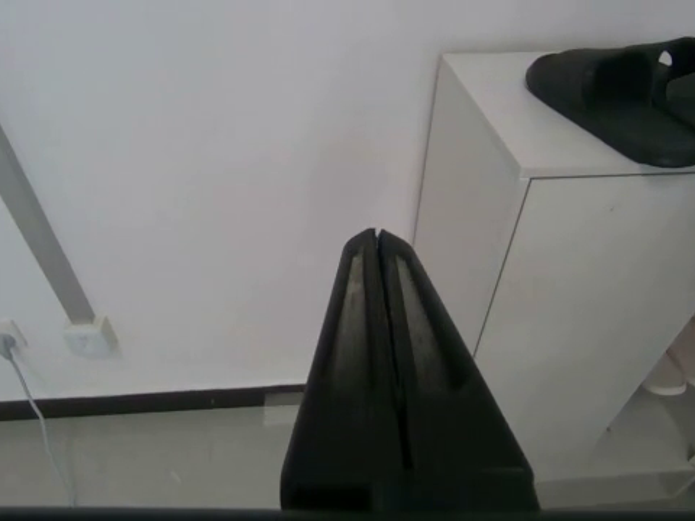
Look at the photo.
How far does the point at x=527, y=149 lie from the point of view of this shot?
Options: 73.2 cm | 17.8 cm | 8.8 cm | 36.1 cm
36.1 cm
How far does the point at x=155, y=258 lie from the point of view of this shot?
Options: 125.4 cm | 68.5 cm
68.5 cm
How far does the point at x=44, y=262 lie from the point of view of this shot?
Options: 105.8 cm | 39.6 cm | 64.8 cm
64.8 cm
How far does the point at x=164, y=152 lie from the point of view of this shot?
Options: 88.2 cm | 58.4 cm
58.4 cm
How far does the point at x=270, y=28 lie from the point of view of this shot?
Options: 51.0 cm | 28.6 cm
51.0 cm
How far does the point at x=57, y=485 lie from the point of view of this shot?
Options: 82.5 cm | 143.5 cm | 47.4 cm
82.5 cm
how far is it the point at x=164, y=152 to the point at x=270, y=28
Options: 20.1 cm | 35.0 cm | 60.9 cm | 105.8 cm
20.1 cm
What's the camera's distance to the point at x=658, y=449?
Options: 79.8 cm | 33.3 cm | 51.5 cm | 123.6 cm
79.8 cm
